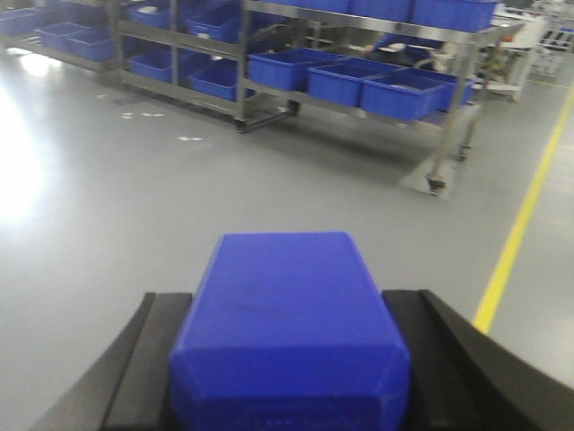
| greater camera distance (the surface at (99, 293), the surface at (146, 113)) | The surface at (146, 113) |
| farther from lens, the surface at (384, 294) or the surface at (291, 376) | The surface at (384, 294) |
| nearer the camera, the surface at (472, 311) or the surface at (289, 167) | The surface at (472, 311) |
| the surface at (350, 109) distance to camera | 2.5 m |
